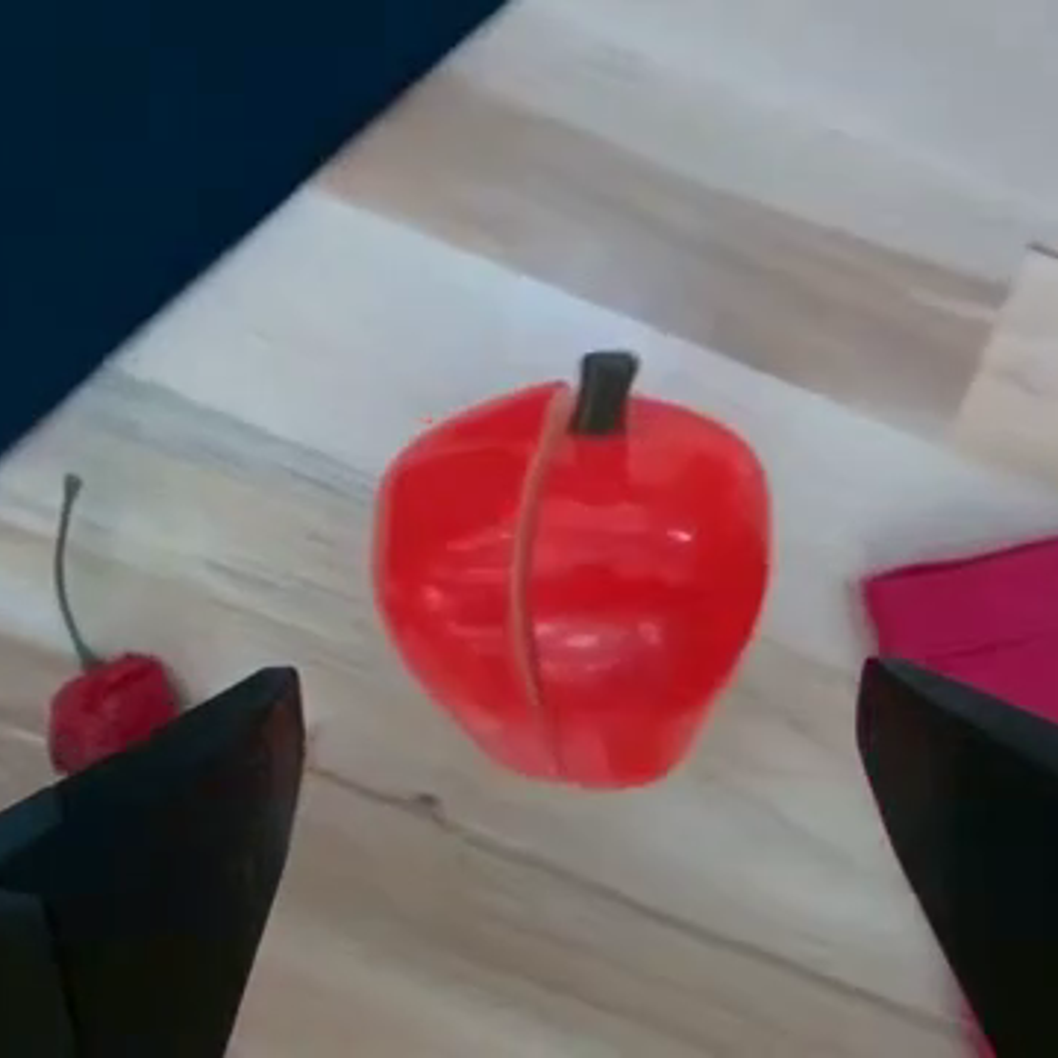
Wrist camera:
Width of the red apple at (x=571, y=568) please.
Approximately 54 mm
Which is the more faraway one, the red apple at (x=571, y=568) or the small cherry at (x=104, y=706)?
The small cherry
